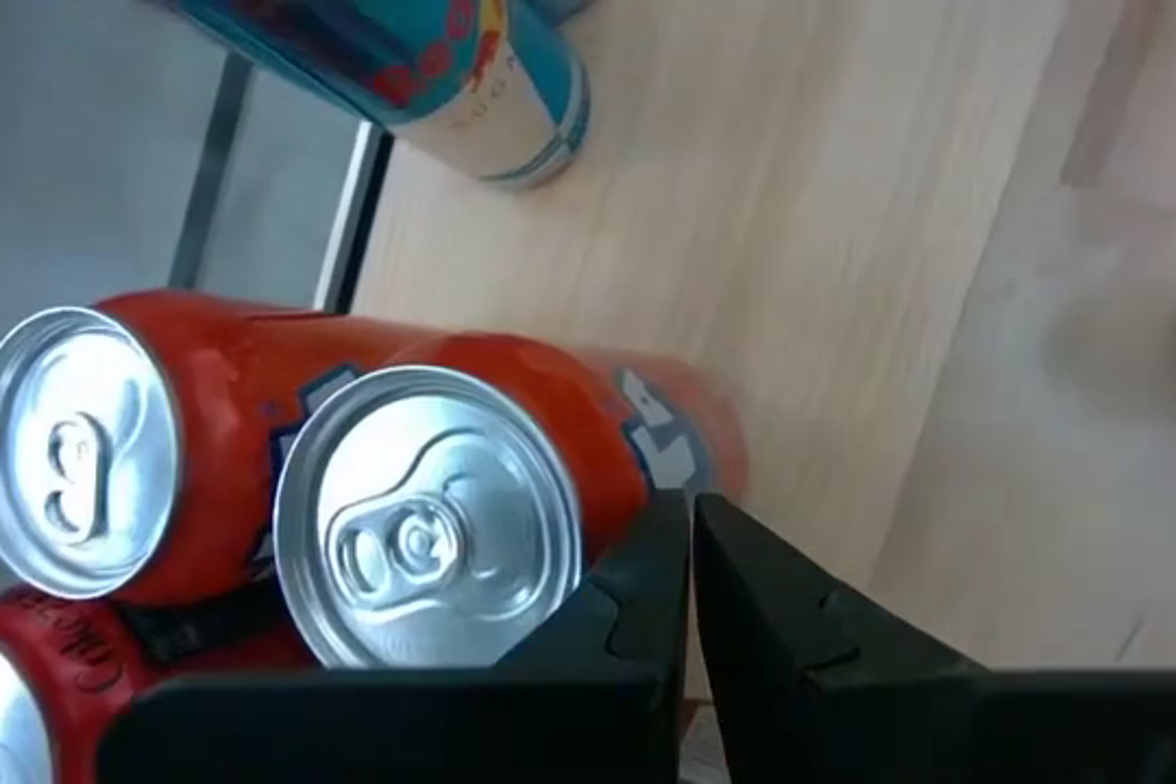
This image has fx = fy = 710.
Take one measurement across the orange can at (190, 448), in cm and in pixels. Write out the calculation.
Physical span ≈ 6.1 cm
Edge pixels: (167, 604), (213, 298)
Span in pixels = √((213 - 167)² + (604 - 298)²) = 309 px
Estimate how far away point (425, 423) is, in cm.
10.7
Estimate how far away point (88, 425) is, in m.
0.127
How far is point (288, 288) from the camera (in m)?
1.339
